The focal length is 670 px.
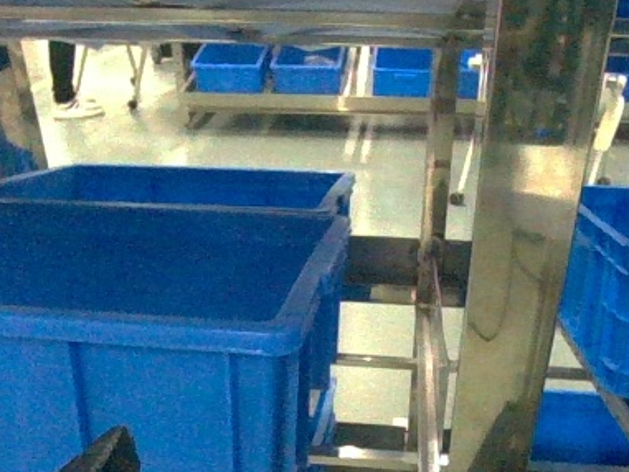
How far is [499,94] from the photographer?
229mm

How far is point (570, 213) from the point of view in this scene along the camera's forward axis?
0.24 meters

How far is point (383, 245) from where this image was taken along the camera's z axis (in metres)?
1.09

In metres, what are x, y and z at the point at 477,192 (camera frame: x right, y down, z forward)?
(0.060, -0.016, 0.245)

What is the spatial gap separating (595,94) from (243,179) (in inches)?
34.13

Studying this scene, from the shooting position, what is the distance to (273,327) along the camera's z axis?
0.39 meters

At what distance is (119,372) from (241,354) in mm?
81

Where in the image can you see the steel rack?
[519,220]

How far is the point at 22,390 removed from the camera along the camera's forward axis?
42.8 cm

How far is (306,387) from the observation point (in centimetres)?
51.5

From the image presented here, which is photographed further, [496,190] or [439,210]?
[439,210]

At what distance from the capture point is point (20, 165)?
1.14 m

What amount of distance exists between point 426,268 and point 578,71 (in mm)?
852

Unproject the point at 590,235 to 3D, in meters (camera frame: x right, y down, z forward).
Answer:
(0.327, -0.001, 0.774)

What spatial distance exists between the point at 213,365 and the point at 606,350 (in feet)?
1.56

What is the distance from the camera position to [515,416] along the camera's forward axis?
283 millimetres

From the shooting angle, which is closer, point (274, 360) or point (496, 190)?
point (496, 190)
